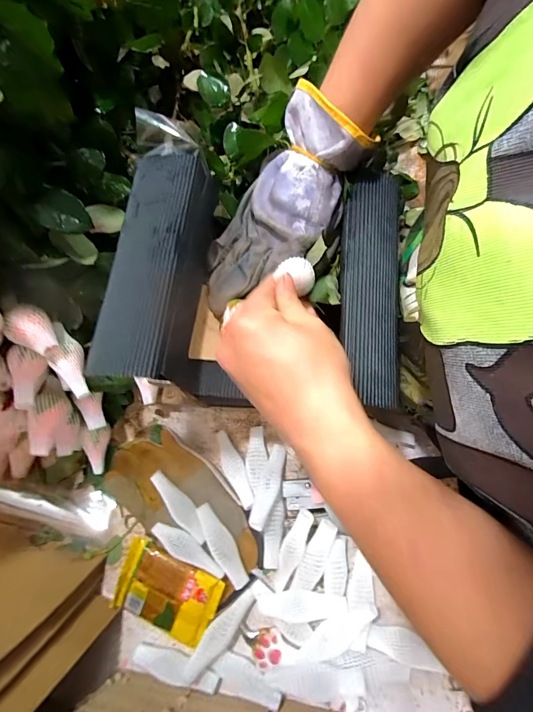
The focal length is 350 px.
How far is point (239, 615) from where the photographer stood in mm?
396

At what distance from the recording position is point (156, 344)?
0.281m

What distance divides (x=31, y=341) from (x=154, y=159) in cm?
20.4

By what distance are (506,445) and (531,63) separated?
0.156 meters

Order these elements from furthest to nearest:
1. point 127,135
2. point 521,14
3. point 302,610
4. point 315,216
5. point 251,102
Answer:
point 127,135 > point 251,102 > point 302,610 > point 315,216 > point 521,14

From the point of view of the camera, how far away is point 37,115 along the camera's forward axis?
12.37 inches

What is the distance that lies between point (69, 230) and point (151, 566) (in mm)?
361

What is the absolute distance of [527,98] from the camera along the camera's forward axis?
0.122 metres

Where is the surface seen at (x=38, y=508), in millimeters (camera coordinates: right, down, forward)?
(-271, 178, 452)

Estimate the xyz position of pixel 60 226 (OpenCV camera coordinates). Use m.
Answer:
(-0.202, -0.130, 0.347)

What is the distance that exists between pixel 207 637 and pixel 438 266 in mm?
425

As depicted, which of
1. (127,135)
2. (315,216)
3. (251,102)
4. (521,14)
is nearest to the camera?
(521,14)

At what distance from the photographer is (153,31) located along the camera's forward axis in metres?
0.416

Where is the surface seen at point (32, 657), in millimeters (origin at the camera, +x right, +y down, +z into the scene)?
(-197, 254, 333)

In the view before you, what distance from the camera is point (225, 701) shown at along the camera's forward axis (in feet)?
1.259

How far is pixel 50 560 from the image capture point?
41.5 centimetres

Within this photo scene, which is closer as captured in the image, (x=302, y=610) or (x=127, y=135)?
(x=302, y=610)

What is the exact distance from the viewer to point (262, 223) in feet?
1.035

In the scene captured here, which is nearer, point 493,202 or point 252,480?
point 493,202

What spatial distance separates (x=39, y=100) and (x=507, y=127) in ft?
1.242

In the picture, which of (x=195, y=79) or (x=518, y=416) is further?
(x=195, y=79)

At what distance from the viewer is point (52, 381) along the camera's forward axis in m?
0.396

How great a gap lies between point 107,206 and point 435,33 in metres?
0.371
